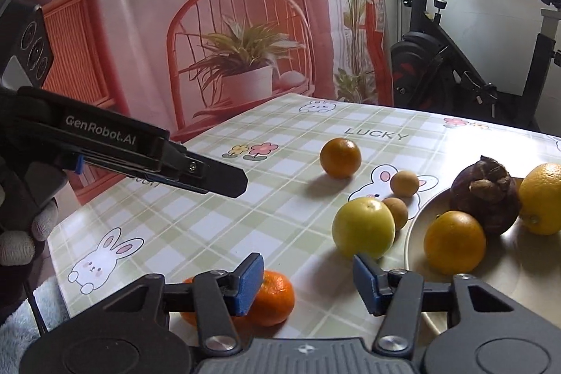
The small orange fruit at pixel (x=340, y=156) is approximately 4.3 cm in width.
The straight-line distance between the yellow-green fruit at pixel (x=364, y=227) and the lemon at pixel (x=548, y=194) is 14.4 cm.
The yellow-green fruit at pixel (x=364, y=227) appears at a camera distance of 19.3 cm.
The distance from the camera to the lemon at pixel (x=548, y=194) comes out to 16.1 cm.
